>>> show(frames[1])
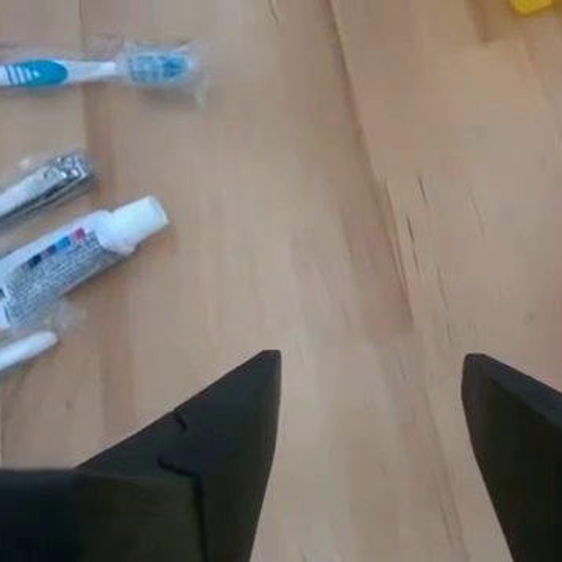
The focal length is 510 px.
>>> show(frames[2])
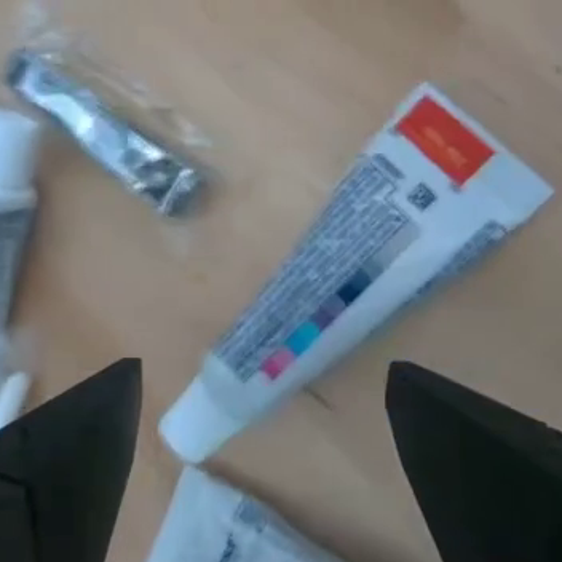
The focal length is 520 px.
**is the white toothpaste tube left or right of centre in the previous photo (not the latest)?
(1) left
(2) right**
1

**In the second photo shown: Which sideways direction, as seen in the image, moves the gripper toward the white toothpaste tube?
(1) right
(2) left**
1

